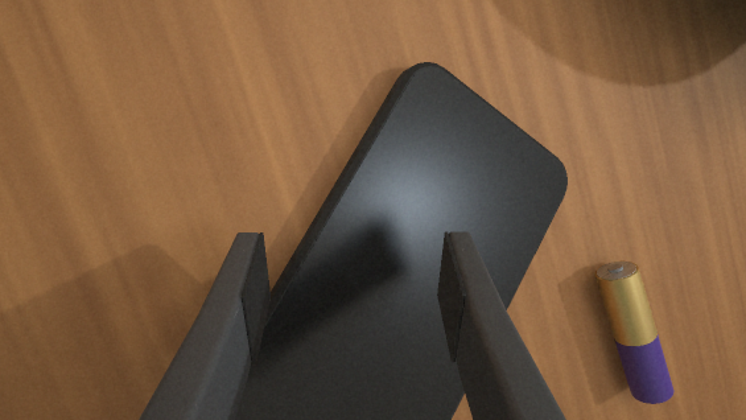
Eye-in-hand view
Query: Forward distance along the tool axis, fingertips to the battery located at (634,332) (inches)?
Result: 0.8
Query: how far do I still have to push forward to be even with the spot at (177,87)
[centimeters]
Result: 2.7
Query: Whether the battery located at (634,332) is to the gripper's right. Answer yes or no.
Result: Yes.
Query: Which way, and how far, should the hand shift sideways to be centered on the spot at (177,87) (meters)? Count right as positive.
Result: -0.045
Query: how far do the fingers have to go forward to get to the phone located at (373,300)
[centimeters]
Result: 0.7
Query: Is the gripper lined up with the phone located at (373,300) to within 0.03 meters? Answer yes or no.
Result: Yes.
